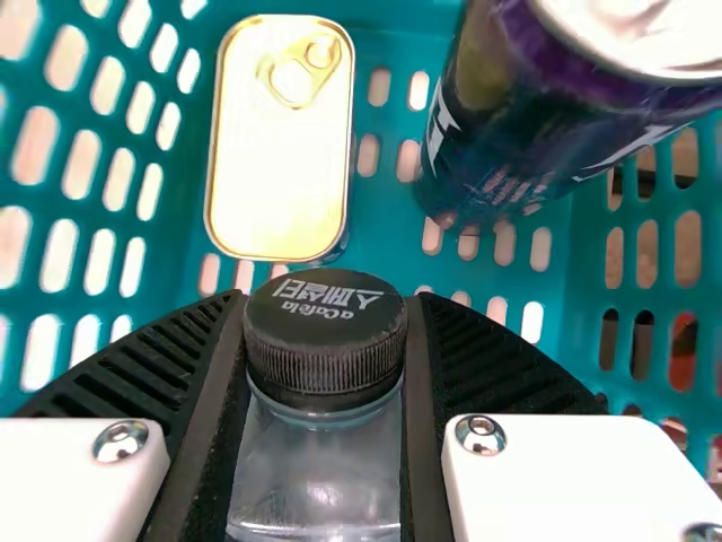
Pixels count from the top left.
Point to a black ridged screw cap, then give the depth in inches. (x=325, y=339), 3.8 in
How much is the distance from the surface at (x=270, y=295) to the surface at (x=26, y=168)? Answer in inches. 3.7 in
